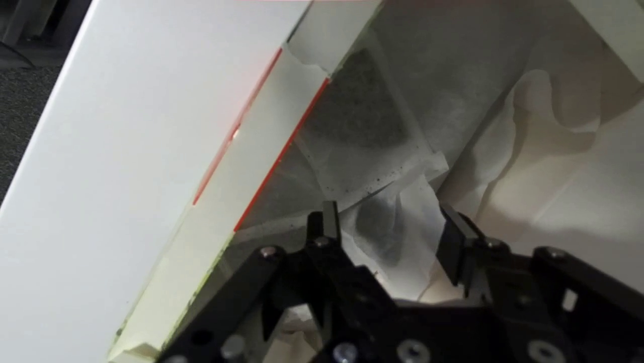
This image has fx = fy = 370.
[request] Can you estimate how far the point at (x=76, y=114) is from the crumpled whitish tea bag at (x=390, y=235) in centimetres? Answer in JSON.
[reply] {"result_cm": 22.0}
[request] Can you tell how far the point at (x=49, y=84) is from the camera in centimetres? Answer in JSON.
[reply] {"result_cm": 114.3}
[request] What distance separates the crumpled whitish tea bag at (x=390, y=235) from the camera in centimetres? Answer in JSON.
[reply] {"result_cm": 19.5}
